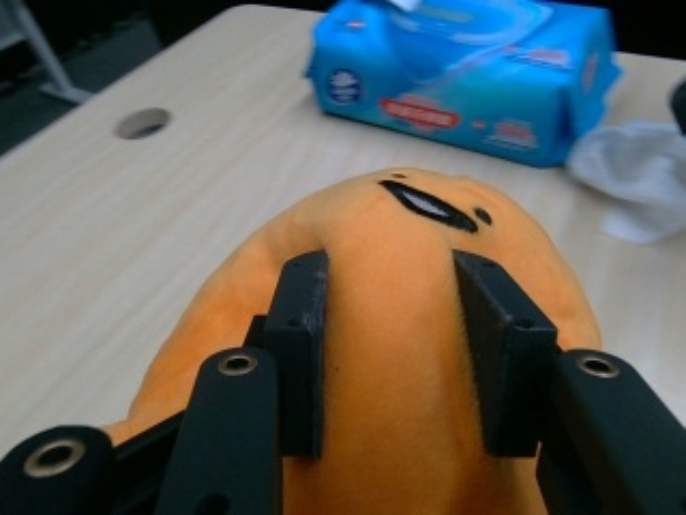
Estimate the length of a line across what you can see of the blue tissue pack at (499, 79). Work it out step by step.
Physical size ≈ 21.4 cm
Edges: (310, 58), (607, 91)
Size in the image = sqrt((607 - 310)^2 + (91 - 58)^2) = 299 px
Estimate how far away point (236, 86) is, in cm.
43.3
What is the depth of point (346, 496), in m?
0.084
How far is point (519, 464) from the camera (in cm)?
8.5
